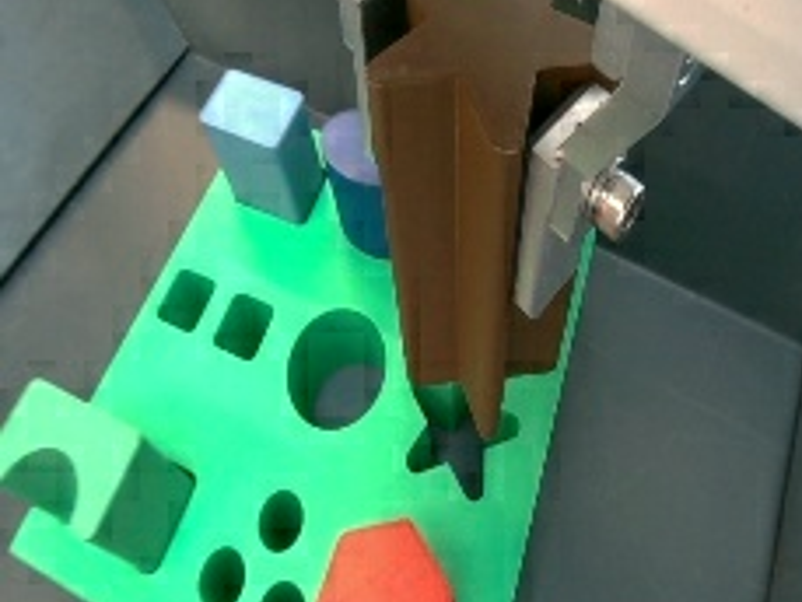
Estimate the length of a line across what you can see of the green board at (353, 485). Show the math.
Actual size ~ 22.8 cm
Edges: (118, 357), (518, 575)
Size in the image = sqrt((518 - 118)**2 + (575 - 357)**2) = 456 px
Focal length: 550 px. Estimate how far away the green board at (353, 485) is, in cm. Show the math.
Depth = focal length * actual size / size in the image = 550 * 22.8 / 456 = 27.5 cm
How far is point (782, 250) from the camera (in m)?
0.301
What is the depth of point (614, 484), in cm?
30.5
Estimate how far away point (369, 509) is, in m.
0.258
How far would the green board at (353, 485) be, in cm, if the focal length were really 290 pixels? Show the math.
Depth = focal length * actual size / size in the image = 290 * 22.8 / 456 = 14.5 cm
